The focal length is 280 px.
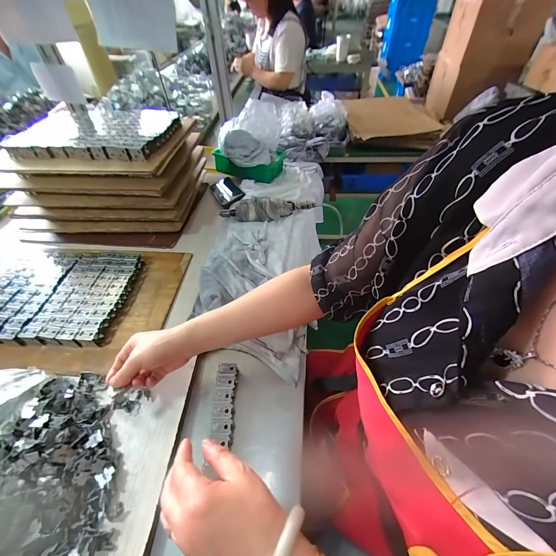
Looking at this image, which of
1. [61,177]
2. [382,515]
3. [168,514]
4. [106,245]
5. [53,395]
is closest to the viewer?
[168,514]

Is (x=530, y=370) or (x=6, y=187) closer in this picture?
(x=530, y=370)

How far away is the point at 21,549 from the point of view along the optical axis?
321mm

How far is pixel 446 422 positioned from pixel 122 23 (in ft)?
3.54

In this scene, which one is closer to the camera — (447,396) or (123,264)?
(447,396)

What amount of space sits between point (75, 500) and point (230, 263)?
16.11 inches

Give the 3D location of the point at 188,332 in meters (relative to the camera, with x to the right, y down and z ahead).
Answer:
(-0.130, 0.079, 0.405)

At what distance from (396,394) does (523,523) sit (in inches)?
3.38

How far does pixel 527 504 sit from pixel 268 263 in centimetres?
49.1

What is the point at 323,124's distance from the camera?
116.5cm

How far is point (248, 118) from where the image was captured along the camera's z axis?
83.7cm

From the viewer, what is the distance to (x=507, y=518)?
0.474ft

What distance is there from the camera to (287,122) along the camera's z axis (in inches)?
45.61

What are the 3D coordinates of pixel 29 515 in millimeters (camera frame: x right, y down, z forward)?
(-295, 282, 330)

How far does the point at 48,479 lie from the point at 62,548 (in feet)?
0.26

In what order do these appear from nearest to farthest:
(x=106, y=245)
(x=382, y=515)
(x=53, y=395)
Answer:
(x=382, y=515) → (x=53, y=395) → (x=106, y=245)

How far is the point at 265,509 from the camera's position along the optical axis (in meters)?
0.24

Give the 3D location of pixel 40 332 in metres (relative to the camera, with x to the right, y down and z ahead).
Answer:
(-0.433, 0.099, 0.504)

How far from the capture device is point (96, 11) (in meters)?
0.72

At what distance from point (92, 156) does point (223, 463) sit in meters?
0.66

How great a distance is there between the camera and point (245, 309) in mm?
424

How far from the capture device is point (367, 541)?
0.37m

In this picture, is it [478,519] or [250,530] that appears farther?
[250,530]
